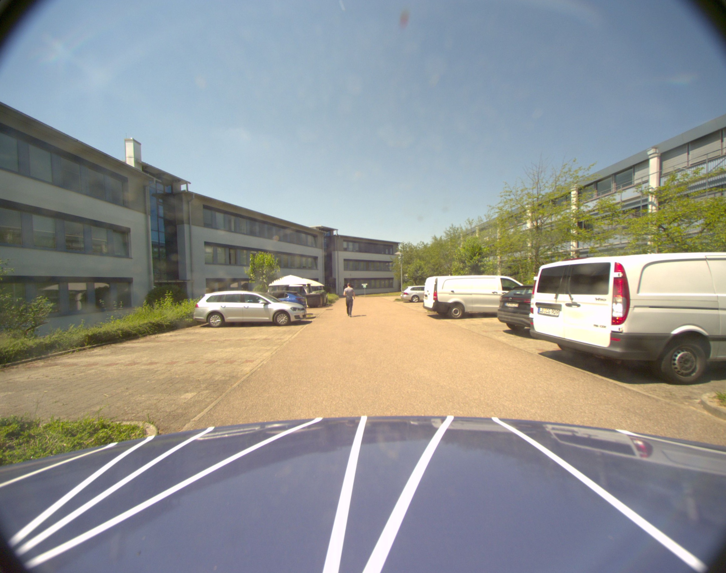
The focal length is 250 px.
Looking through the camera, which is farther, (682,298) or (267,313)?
(267,313)

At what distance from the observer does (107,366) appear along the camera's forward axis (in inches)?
224

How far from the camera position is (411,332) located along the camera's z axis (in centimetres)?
885

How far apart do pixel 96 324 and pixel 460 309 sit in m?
19.4

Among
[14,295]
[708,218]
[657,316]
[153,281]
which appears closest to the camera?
[657,316]

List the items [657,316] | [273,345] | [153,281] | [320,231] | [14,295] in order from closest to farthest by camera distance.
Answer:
1. [657,316]
2. [273,345]
3. [14,295]
4. [153,281]
5. [320,231]

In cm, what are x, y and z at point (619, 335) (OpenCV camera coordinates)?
(362, 65, 362)

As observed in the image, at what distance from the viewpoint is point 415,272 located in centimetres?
2391

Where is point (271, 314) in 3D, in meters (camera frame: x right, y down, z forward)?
(-3.77, 1.02, 10.37)

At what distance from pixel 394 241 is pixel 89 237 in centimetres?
4199

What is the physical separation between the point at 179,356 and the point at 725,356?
10.2m

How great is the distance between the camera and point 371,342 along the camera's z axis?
7.57 m

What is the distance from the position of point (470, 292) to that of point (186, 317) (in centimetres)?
1210

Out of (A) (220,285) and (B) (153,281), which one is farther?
(A) (220,285)

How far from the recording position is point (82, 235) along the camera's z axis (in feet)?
45.3

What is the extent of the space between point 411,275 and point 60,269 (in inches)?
890

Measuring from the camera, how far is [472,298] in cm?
1086

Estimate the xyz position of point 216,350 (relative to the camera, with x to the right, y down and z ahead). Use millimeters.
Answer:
(-4106, 1705, 7061)

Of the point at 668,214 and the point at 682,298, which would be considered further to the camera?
the point at 668,214

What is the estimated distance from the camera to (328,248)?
136 feet

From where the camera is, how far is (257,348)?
7.24m

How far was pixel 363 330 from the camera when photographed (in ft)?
31.0

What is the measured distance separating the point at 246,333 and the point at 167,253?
16660mm
